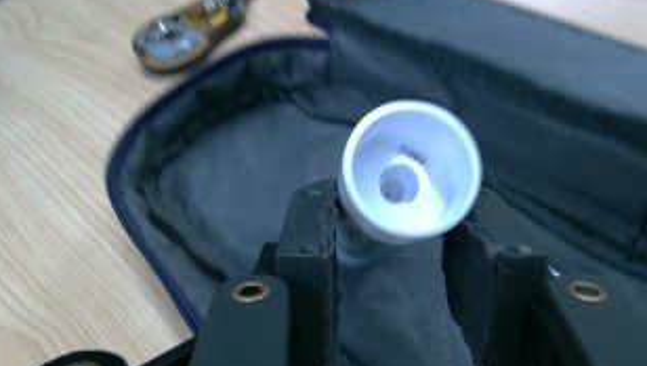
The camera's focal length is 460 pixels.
### please estimate depth for the pen-like marker at [410, 186]
Answer in millimetres. Tell me briefly.
I'd say 95 mm.

### Estimate how far from the lens the worktop at [5, 213] is. Answer in millimetres. Tell me briefly.
The worktop at [5, 213] sits about 242 mm away.

### Does the small tape dispenser at [192, 24] appear deeper in the image than the open pencil case at [225, 165]?
Yes

### Estimate the camera's range to the point at [131, 194]. Answer in millimetres. Tell me briefly.
I'd estimate 180 mm.

### Report the depth value at the point at [557, 219]. Answer in millimetres. Tell me briefly.
Maybe 159 mm.

### Can you tell how far the point at [473, 175] is from the camera? Answer in millimetres. Tell me briefly.
The depth is 85 mm.

